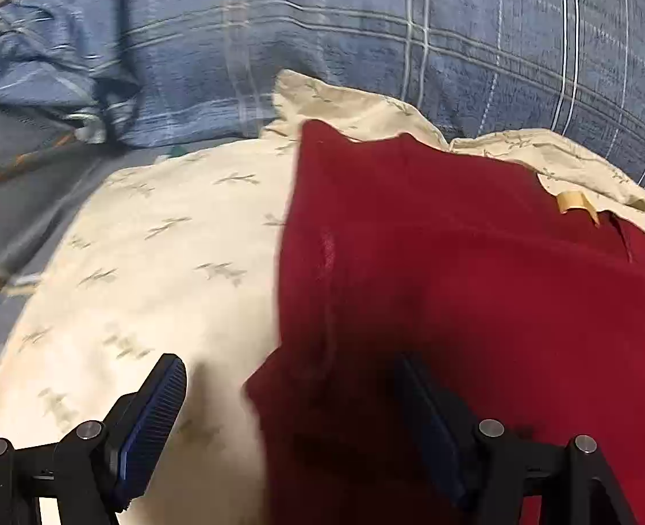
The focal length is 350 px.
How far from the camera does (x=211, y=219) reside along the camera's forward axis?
0.193m

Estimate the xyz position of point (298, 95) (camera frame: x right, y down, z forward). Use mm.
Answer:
(-18, -135, 270)

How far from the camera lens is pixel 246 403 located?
128 mm

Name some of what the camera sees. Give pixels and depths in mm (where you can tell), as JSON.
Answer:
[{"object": "tan label", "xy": [575, 202], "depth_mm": 220}, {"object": "dark red garment", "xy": [484, 286]}]

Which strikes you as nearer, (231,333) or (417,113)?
(231,333)

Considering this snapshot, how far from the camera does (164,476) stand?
10.5 cm

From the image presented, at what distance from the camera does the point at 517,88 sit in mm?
253

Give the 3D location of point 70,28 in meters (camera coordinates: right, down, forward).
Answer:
(-0.211, -0.206, 0.202)

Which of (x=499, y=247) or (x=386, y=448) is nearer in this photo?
(x=386, y=448)

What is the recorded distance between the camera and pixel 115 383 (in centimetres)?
12.8

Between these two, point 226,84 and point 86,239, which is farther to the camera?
point 226,84

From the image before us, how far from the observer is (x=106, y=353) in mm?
138

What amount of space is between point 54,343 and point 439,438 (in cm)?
17.6

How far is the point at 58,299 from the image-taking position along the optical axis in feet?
0.540

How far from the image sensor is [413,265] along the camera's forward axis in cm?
13.7

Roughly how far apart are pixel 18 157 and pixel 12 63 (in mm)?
94

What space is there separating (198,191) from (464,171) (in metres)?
0.165

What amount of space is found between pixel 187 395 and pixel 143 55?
0.282m
